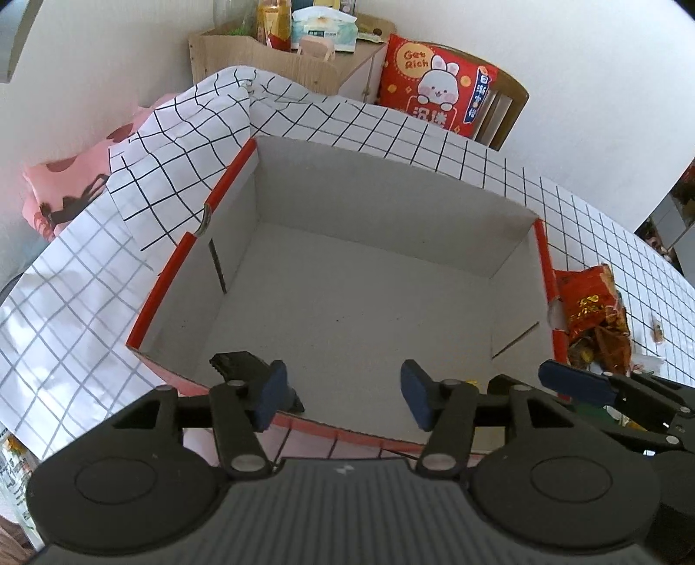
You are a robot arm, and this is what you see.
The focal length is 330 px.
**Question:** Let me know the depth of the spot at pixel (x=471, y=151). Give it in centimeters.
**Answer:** 48.6 cm

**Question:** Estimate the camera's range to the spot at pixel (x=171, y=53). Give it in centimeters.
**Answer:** 44.8 cm

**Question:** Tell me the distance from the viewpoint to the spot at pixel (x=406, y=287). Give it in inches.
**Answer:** 12.6 in

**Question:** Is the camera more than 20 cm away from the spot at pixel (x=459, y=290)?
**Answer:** Yep

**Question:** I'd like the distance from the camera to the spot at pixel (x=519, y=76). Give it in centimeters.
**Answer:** 79.0 cm

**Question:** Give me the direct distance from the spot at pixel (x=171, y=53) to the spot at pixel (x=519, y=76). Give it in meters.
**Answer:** 1.014 m

